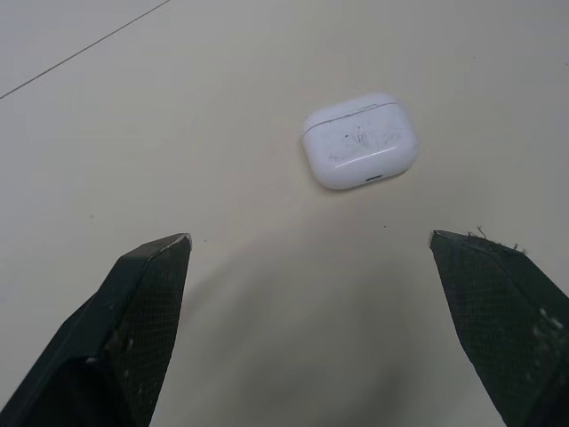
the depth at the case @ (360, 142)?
14.9 centimetres, roughly.

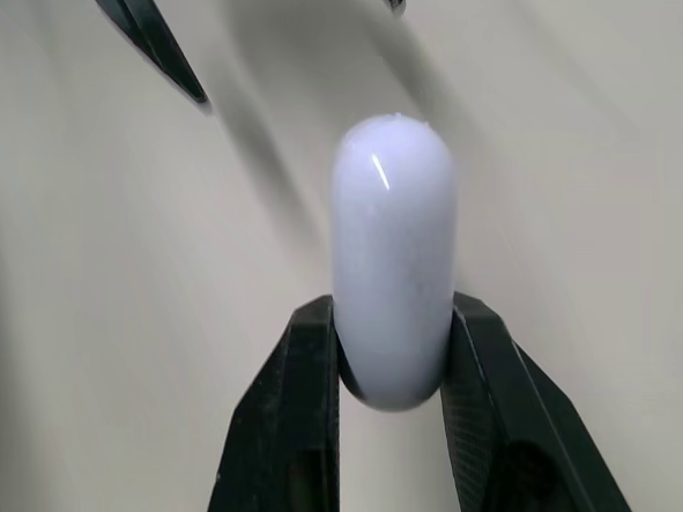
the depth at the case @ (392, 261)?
6.9 centimetres, roughly.

